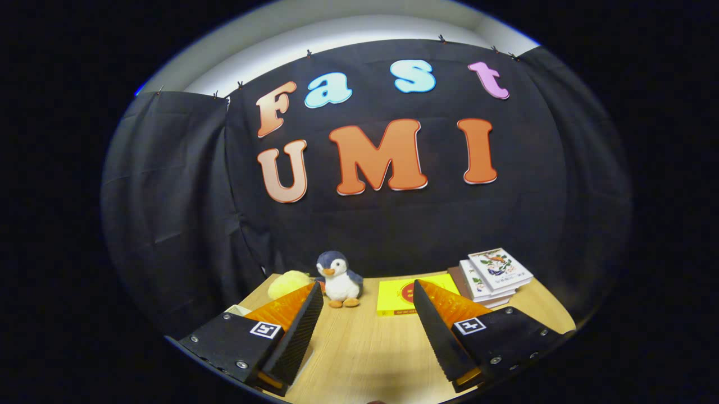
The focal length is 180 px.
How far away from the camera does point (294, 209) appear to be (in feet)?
2.715

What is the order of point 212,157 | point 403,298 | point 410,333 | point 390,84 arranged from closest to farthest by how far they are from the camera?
1. point 410,333
2. point 403,298
3. point 390,84
4. point 212,157

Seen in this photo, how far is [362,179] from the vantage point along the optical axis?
70.0 centimetres

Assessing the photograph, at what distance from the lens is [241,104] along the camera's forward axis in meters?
0.772

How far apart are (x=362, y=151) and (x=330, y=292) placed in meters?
0.586

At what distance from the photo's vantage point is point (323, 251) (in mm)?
843

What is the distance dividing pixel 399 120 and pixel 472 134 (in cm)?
28.4

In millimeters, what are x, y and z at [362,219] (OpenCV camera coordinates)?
(-15, 48, 745)

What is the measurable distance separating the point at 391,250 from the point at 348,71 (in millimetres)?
919

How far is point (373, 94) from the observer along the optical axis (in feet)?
1.947

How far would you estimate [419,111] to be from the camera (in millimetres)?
574

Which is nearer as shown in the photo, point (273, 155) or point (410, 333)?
point (410, 333)

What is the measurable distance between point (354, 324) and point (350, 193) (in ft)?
1.769

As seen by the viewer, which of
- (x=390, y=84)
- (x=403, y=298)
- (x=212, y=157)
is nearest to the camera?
(x=403, y=298)

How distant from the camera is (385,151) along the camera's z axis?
0.647 m

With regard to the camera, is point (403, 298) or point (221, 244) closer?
point (403, 298)

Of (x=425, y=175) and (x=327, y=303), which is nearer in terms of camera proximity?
(x=327, y=303)

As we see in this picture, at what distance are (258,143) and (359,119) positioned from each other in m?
0.565

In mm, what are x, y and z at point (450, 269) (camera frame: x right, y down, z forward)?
(312, 252, 596)

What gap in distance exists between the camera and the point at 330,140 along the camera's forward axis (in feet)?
2.267

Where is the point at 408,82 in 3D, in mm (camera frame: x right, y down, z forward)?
(165, -567, 544)

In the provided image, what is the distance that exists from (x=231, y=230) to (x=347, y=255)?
703mm

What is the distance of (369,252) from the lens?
2.542 ft
